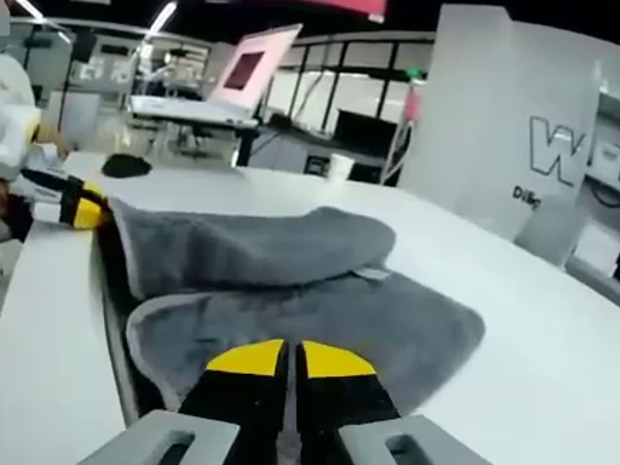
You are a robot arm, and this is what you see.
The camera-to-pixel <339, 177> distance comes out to 894 millimetres.
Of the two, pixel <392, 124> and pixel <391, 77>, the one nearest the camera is pixel <392, 124>.
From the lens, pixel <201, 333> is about 188 millimetres away.
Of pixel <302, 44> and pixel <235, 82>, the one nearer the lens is pixel <235, 82>.
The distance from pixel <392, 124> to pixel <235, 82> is 2773 millimetres.
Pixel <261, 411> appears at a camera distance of 68 millimetres.
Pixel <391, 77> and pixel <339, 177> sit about 3659 millimetres from each other.
